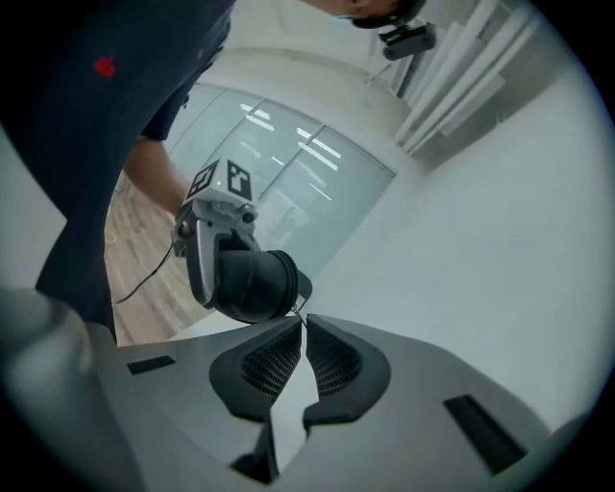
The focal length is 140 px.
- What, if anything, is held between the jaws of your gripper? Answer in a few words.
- Possibly something thin and pale; it's unclear.
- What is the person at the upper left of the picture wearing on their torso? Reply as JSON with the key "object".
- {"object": "dark short-sleeved shirt"}
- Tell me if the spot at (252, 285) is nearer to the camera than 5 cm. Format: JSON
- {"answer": false}
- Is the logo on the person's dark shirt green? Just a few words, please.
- No, the logo is red.
